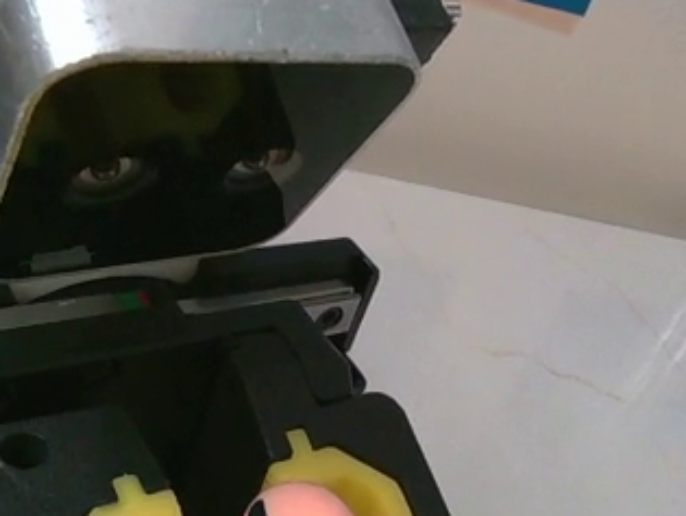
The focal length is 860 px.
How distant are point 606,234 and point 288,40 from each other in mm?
625

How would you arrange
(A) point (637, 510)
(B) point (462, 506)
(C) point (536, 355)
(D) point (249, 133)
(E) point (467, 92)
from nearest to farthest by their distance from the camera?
(D) point (249, 133) < (B) point (462, 506) < (A) point (637, 510) < (C) point (536, 355) < (E) point (467, 92)

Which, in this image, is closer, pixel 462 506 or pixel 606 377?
pixel 462 506

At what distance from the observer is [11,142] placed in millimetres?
79

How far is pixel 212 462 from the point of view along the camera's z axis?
136mm

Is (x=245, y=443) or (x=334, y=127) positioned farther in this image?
(x=245, y=443)

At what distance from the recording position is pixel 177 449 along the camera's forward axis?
13.8cm

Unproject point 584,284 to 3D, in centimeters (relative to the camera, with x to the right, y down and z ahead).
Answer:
(16.7, 1.9, 60.4)

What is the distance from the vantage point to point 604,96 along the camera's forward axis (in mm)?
707

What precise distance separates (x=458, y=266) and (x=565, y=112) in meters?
0.21

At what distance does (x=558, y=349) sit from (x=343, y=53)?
1.547ft

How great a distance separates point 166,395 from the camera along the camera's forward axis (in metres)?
0.13

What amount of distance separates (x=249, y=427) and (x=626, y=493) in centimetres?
37.5

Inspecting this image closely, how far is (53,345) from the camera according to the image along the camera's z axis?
0.388 feet

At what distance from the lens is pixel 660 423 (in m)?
0.50

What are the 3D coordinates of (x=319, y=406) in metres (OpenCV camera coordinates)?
(-0.004, 0.023, 0.129)

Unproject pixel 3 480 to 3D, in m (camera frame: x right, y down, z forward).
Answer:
(-0.041, 0.027, 0.100)

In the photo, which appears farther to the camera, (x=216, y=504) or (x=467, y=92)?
(x=467, y=92)

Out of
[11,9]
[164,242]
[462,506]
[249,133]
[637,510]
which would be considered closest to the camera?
[11,9]

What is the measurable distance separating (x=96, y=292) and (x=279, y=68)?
59 mm

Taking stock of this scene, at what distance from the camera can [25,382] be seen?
0.11 metres

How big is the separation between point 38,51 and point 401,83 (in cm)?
4.1

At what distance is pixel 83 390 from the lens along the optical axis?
120 mm
